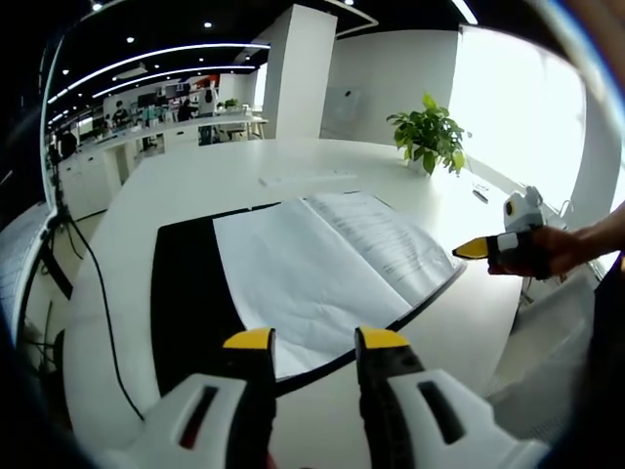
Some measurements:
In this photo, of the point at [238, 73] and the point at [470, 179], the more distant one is the point at [238, 73].
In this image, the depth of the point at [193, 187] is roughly 45 centimetres.
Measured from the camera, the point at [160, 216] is 33 centimetres away.
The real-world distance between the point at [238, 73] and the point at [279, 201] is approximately 724 centimetres.
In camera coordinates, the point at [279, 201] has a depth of 42 centimetres.
